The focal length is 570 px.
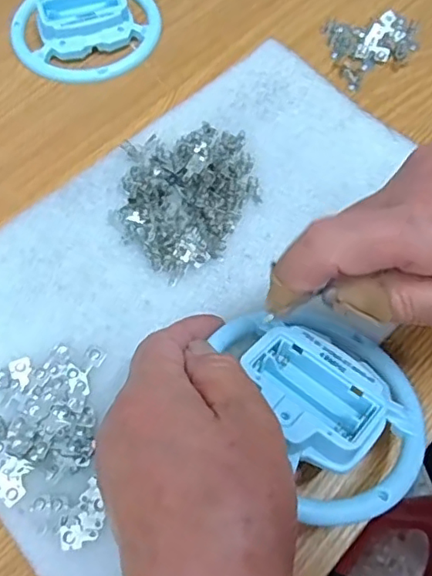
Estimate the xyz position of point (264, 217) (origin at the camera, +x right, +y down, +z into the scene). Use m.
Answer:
(0.027, -0.040, 0.331)

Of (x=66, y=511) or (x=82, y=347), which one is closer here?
(x=66, y=511)

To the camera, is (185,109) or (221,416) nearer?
(221,416)

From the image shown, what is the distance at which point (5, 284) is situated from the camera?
30.5 cm

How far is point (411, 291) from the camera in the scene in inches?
9.03

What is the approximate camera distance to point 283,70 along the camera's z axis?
0.386 meters

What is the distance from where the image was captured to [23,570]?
254mm

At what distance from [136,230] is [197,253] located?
0.121 ft

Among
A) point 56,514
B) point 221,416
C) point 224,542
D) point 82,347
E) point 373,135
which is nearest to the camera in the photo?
point 224,542

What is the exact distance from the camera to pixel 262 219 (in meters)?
0.331

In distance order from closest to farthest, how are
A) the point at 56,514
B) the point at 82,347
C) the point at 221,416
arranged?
the point at 221,416 → the point at 56,514 → the point at 82,347

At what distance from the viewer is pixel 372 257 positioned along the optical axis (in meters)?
0.216

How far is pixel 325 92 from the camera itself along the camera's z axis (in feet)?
1.239

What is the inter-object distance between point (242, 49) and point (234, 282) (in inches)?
7.52

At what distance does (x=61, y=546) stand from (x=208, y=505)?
101mm

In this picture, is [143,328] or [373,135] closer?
[143,328]

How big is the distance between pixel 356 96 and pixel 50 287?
23.6 cm

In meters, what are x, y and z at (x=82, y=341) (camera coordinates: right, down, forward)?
(-0.069, 0.027, 0.291)

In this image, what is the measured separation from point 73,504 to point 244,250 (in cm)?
15.7

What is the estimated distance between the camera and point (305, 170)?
13.71 inches

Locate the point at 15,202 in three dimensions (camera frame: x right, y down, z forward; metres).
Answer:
(-0.121, -0.052, 0.337)

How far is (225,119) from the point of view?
362mm

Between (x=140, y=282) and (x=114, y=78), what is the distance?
16.3cm
